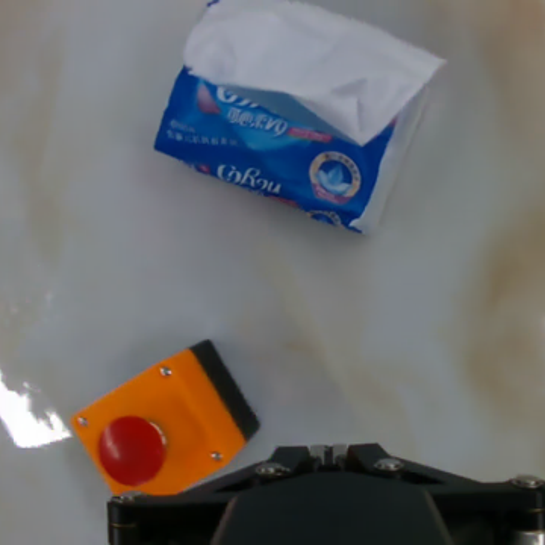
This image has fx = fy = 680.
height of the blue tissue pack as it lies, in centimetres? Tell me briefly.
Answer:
Its top is 6.1 cm up.
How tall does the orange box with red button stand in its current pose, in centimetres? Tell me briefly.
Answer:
I'd say 8.4 cm.
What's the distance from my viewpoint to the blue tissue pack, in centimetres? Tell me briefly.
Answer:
Roughly 38.7 cm.
